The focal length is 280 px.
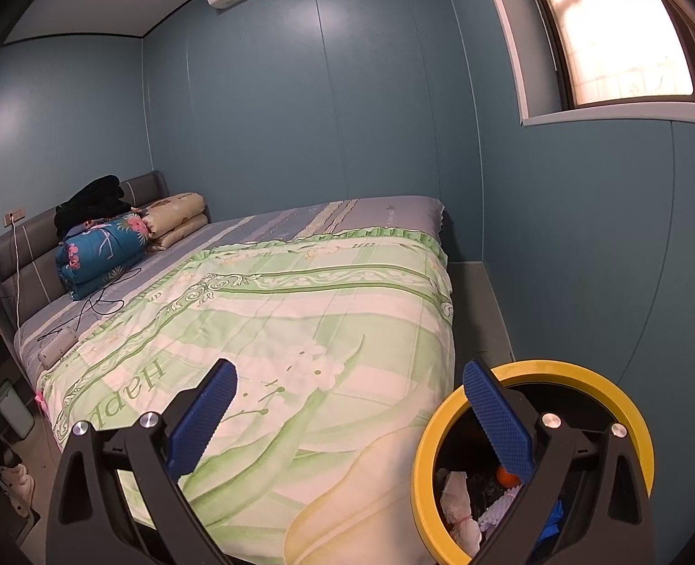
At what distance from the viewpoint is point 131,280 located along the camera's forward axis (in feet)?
3.817

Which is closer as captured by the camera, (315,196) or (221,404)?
(221,404)

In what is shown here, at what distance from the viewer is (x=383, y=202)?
153.2 centimetres

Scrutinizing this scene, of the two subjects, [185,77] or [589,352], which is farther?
[185,77]

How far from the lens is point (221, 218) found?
2108mm

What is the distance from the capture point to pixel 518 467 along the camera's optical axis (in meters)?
0.061

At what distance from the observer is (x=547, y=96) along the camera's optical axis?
58.7 cm

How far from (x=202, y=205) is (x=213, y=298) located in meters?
1.658

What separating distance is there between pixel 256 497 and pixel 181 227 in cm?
203.2

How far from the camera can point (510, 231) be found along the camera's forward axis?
1023mm

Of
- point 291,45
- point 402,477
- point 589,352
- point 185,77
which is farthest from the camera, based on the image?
point 185,77

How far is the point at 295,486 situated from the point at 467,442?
0.200m

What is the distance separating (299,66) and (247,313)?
1.700 metres

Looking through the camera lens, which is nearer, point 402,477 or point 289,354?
point 402,477

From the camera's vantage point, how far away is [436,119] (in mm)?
1404

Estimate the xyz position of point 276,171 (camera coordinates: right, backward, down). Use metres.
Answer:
(-0.496, -1.817, -0.773)

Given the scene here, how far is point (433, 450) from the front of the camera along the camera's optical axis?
0.722ft

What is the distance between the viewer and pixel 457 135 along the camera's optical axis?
1.409 metres

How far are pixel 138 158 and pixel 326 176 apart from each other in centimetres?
187.1

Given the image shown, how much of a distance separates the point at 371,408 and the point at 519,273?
910 mm

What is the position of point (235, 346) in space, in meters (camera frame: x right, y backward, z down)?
(-0.209, -0.488, 0.118)

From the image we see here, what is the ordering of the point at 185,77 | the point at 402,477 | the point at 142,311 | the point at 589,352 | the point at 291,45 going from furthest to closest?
the point at 185,77 → the point at 291,45 → the point at 142,311 → the point at 589,352 → the point at 402,477

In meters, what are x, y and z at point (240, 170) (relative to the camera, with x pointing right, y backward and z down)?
(-0.795, -1.876, -0.831)
